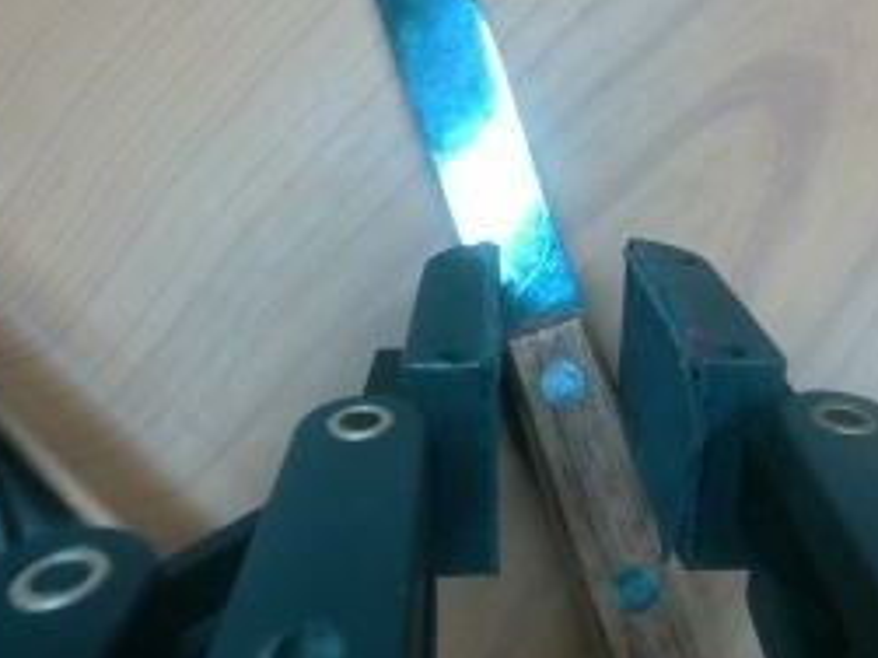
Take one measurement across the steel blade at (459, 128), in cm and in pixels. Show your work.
True size: about 1.8 cm
Endpoints: (423, 141), (516, 109)
Apparent size = sqrt((516 - 423)^2 + (141 - 109)^2) = 98 px
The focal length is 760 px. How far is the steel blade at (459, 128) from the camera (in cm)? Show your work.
Depth = focal length * true size / apparent size = 760 * 1.8 / 98 = 14.0 cm
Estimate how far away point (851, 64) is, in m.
0.14
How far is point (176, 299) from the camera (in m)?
0.14
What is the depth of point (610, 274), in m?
0.13
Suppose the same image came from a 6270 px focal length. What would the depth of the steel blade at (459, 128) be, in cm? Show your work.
Depth = focal length * true size / apparent size = 6270 * 1.8 / 98 = 115.2 cm
